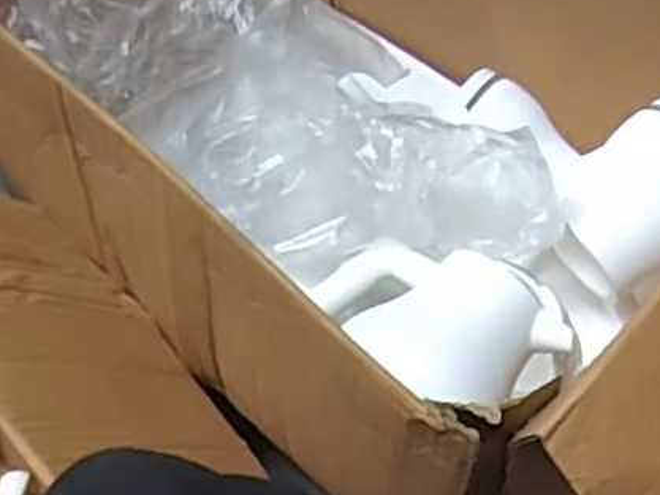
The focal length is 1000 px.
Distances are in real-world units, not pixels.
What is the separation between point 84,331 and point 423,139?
0.882 ft

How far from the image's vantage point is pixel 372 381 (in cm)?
50.4

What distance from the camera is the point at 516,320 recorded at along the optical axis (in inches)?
26.40

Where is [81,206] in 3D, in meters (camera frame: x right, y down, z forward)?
(-0.176, -0.029, 0.724)

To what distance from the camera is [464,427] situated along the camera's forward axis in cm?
47.8

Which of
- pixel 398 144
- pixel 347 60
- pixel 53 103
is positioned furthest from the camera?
pixel 347 60

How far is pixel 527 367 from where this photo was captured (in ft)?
2.320

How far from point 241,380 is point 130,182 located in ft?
0.491

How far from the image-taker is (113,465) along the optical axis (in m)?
0.389

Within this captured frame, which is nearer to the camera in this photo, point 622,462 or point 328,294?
point 622,462

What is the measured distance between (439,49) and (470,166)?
36.8 cm

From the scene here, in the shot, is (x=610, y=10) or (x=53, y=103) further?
(x=610, y=10)

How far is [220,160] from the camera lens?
79.0 centimetres

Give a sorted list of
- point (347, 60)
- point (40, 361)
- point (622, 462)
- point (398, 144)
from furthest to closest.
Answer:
1. point (347, 60)
2. point (398, 144)
3. point (40, 361)
4. point (622, 462)

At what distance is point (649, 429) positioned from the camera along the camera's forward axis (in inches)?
19.87

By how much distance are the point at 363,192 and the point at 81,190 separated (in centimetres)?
20.0

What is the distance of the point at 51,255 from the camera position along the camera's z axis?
0.729 metres

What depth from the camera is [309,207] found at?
74.9 cm

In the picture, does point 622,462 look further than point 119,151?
No

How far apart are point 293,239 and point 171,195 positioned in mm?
171

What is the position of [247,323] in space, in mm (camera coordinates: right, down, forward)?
(-49, 45, 597)

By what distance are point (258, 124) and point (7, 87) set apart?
0.650ft

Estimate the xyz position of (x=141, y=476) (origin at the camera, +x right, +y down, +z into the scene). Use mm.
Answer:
(-72, 88, 388)
